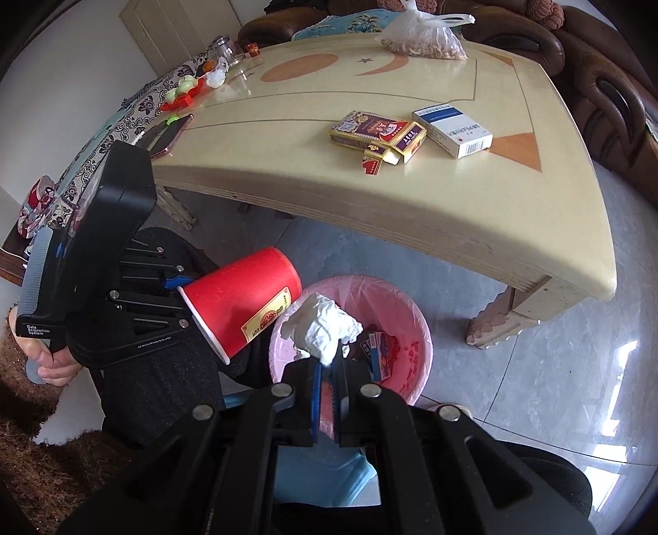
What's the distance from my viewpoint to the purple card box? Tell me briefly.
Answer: Roughly 24.1 cm.
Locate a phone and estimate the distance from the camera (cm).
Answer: (169,136), 44.9 cm
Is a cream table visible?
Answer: yes
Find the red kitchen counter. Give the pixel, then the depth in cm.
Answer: I don't see the red kitchen counter anywhere in the frame.
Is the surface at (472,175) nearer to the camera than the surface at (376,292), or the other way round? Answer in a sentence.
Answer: The nearer one is the surface at (472,175).
